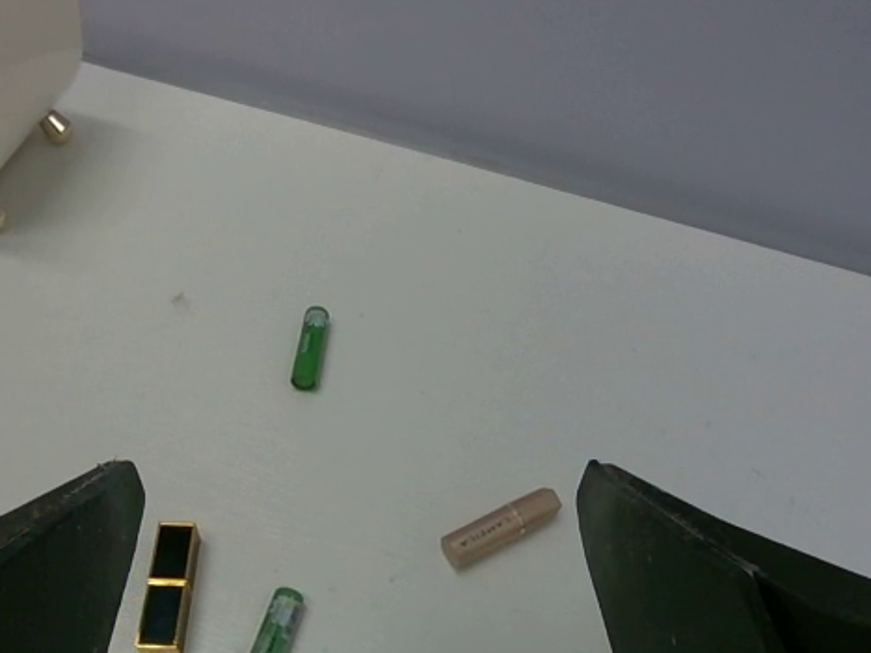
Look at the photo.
[request] A box must be placed so both the gold-black tube at (166, 590) and the peach tube at (501, 527) are to its right in the image. Which one should it sit just beside, the peach tube at (501, 527) or the gold-black tube at (166, 590)?
[reply] the gold-black tube
[request] Counting the peach tube at (501, 527) and the green tube at (308, 350), how many lie further left in the image than the green tube at (308, 350): none or one?
[reply] none
[request] Cropping slivers off the image's upper edge, which object is lost sooner, the gold-black tube at (166, 590) or the green tube at (308, 350)?
[reply] the green tube
[request] After turning the image 90 degrees counterclockwise, is the green tube at (308, 350) above or below the gold-black tube at (166, 590)?
[reply] above
